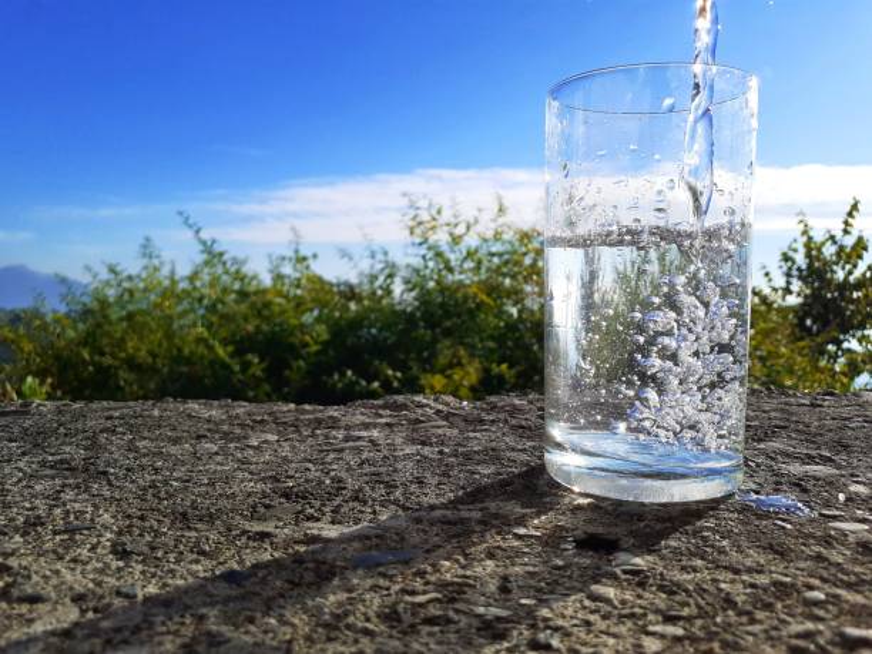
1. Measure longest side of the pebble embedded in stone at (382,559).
1.8 cm
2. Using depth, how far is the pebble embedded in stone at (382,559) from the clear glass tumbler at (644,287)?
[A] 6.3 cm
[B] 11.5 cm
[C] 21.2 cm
[B]
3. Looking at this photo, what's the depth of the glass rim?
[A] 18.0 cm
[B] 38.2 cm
[B]
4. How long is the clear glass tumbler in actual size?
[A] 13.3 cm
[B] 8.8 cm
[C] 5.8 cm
[A]
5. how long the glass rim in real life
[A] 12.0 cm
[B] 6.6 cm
[B]
